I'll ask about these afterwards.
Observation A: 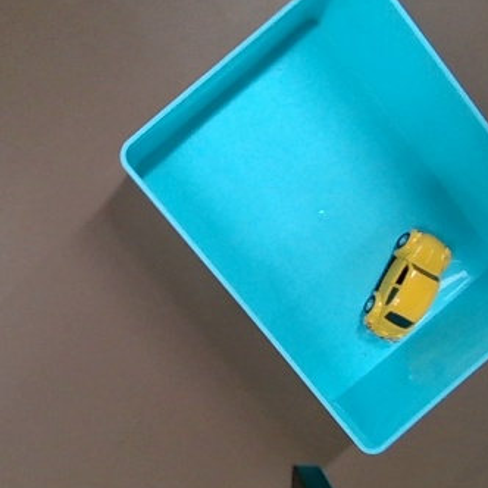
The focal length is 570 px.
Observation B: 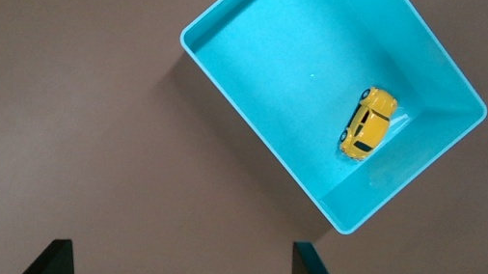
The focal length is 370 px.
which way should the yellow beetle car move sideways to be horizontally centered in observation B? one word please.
Left
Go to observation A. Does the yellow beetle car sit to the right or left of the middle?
Right
